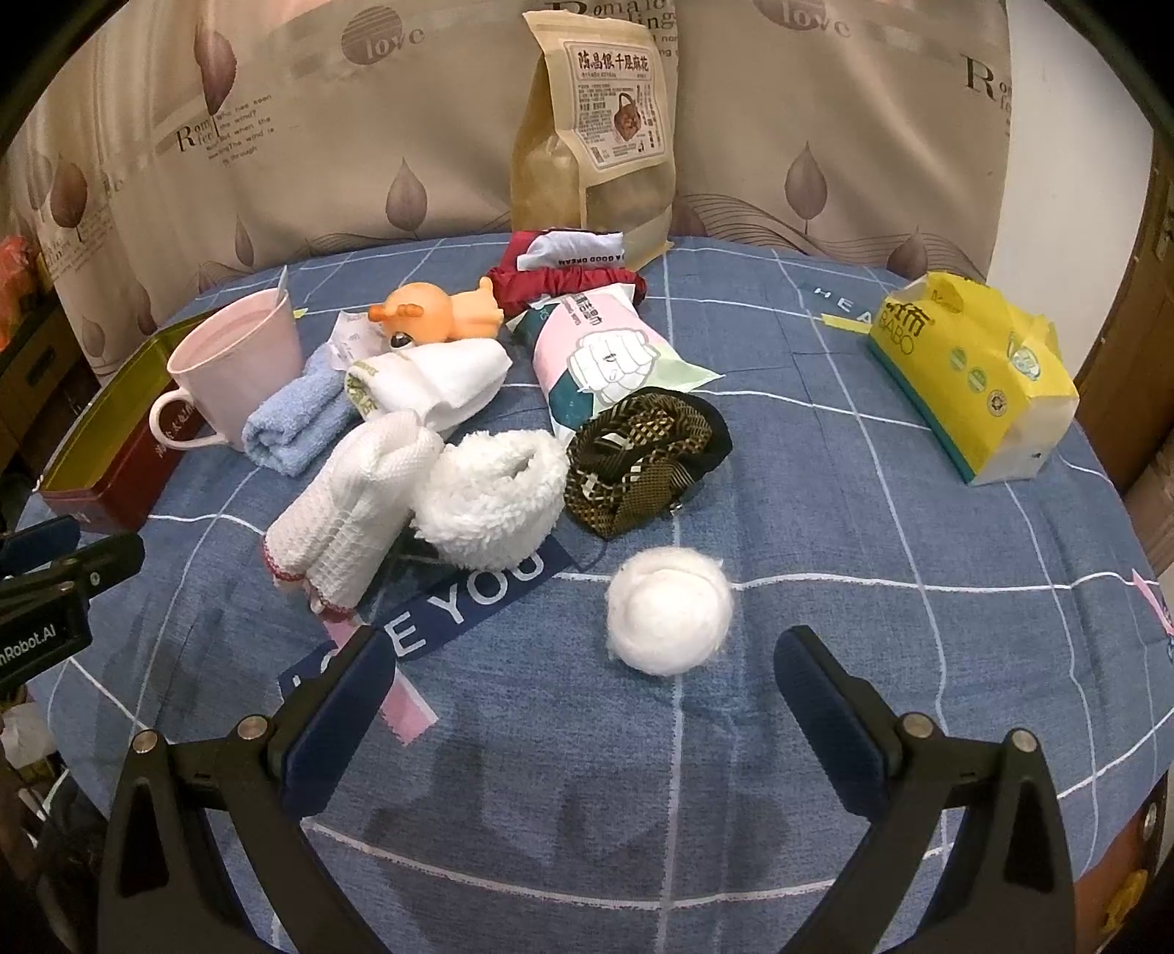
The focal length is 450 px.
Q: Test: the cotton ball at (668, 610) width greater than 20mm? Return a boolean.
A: True
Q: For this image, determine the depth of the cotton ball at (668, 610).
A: Depth: 13.9cm.
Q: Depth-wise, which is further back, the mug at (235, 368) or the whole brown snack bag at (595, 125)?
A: The whole brown snack bag is the farther one.
